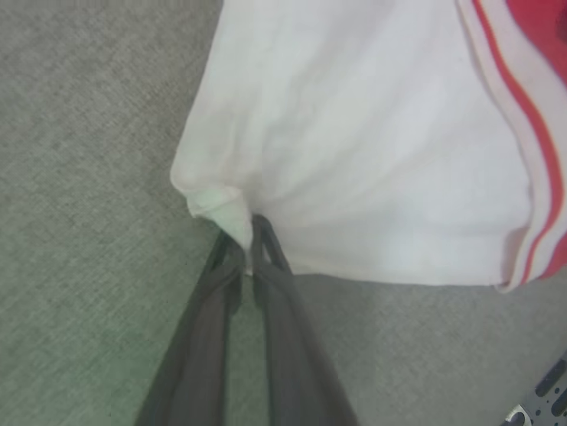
Relative to the point at [42, 139], how far back does the point at [431, 401] sit?
Answer:
roughly 4.7 centimeters
The point at [305, 90] — depth?
Answer:
roughly 8.7 centimeters
For the log: distance between the point at [91, 342] and the white sleeve at pixel [357, 147]?
Answer:
roughly 10.1 centimeters
Need to know how much deeper the point at [430, 349] is than the point at [31, 174].
Answer:
roughly 3.7 centimeters
